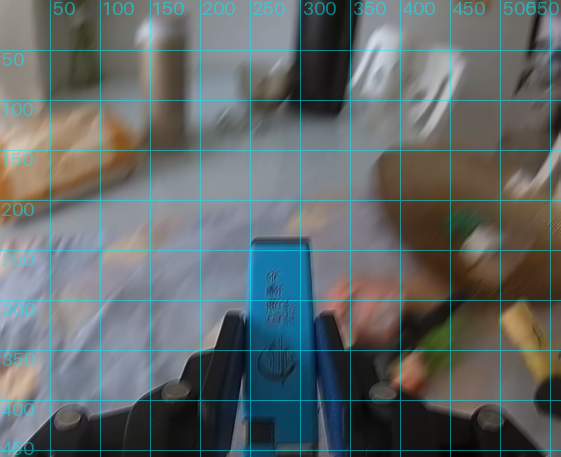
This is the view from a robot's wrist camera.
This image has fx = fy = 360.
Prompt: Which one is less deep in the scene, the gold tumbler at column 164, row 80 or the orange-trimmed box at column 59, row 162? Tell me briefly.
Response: Closer: the orange-trimmed box

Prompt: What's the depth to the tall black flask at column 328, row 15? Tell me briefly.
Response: Depth: 21.0 inches.

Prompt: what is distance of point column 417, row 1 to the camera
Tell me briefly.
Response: Maybe 39.6 inches.

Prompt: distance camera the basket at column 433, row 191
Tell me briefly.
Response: Approximately 17.0 inches.

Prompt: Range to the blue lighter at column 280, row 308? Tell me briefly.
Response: 4.7 inches.

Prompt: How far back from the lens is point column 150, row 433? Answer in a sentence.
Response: That's 2.4 inches.

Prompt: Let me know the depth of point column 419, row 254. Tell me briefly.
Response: 10.9 inches or so.

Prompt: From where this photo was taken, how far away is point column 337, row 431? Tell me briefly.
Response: Estimated at 2.9 inches.

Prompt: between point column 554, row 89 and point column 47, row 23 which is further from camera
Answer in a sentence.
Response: I'd go with point column 554, row 89.

